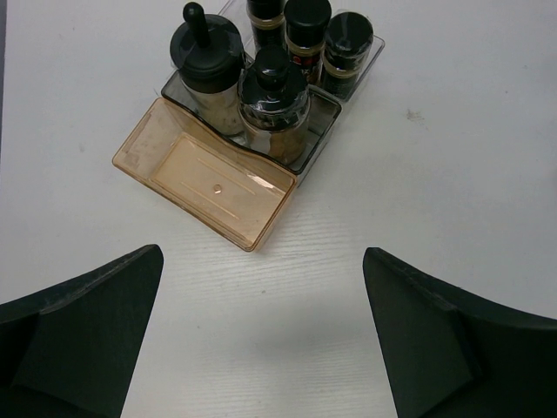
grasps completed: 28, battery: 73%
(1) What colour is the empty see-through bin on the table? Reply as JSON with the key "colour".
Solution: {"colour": "amber"}
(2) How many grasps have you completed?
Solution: I have completed 28 grasps.
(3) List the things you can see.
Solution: Jars, clear trays, empty plastic bin, gripper fingers, pale tabletop
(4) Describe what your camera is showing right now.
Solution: Several black-lidded jars stand in clear trays beside an empty bin on a pale surface, with two dark gripper fingers in the foreground.
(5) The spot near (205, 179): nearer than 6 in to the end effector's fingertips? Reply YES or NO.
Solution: NO
